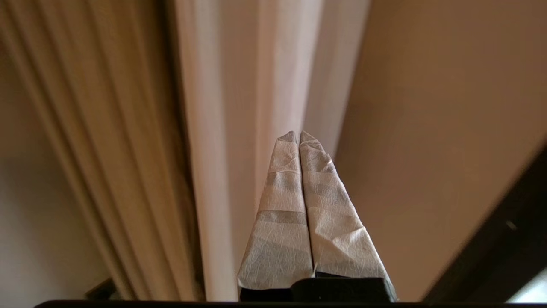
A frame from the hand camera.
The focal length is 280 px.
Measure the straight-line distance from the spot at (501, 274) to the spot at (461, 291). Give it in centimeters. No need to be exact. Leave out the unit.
8
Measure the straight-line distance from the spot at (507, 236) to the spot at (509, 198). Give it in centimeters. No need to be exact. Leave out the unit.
6
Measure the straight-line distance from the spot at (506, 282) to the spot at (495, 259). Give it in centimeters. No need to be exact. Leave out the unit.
4
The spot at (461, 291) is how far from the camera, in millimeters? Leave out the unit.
489
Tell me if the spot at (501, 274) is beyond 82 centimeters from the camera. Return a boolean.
False
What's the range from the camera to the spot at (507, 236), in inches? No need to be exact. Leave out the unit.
16
